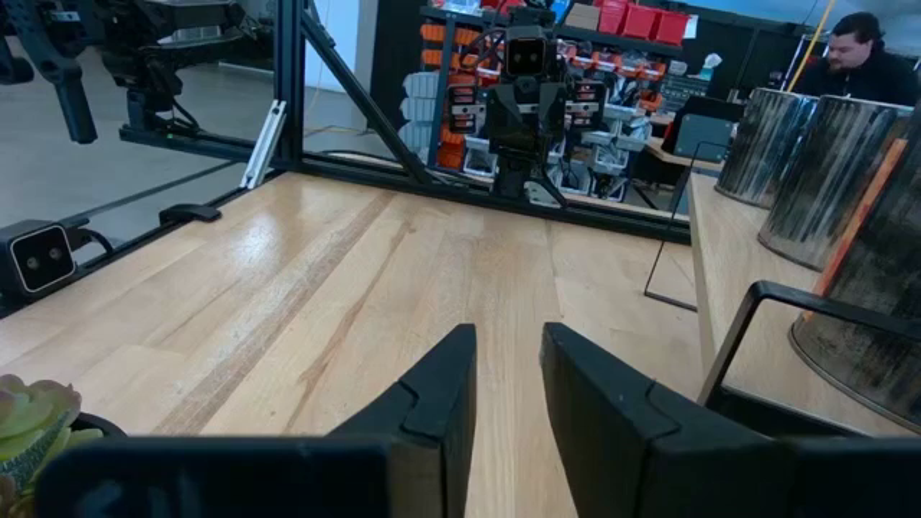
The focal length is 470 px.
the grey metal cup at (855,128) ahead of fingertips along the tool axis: 5.9 in
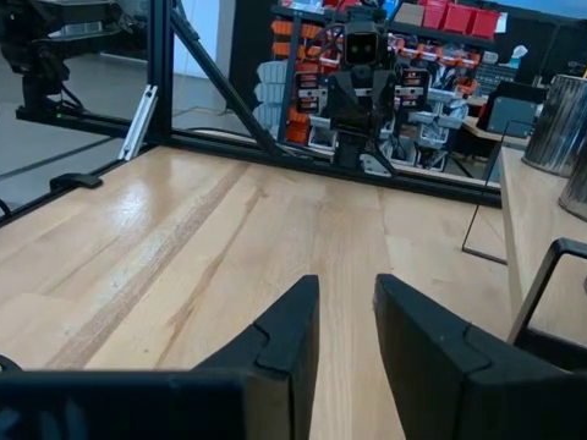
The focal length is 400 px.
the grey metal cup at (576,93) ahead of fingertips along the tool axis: 11.2 in
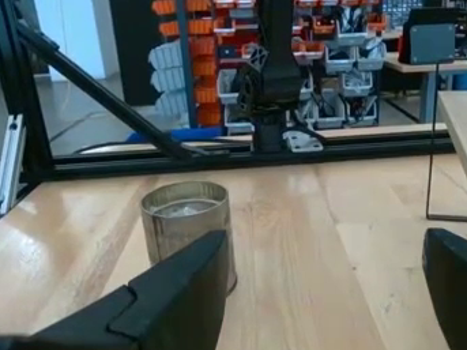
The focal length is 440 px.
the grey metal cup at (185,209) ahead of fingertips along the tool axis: 9.7 in
